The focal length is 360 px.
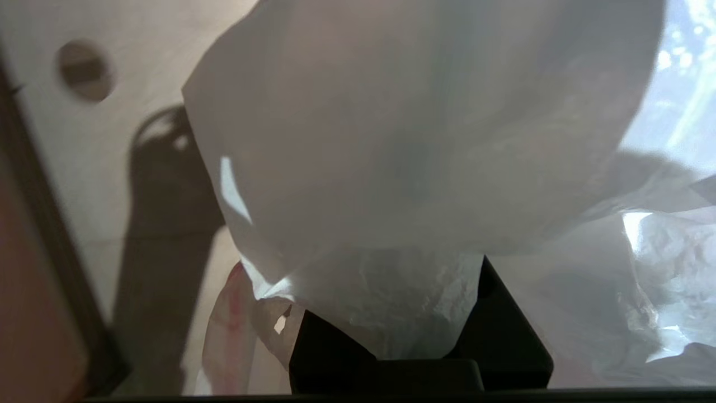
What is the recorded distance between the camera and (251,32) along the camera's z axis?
36.5 cm

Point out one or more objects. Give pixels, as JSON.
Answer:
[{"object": "white bag", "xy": [420, 140]}]

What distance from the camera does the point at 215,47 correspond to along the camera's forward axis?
378 mm

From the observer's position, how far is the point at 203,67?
0.387 metres
